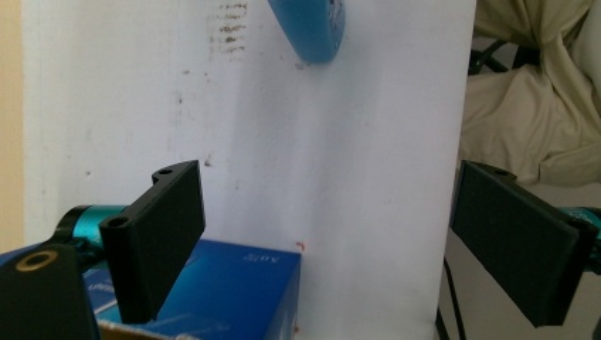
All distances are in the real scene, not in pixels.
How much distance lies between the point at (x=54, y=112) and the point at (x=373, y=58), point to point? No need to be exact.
approximately 15 in
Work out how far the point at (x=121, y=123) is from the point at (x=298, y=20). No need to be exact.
approximately 10 in
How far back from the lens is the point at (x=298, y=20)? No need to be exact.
approximately 9 in
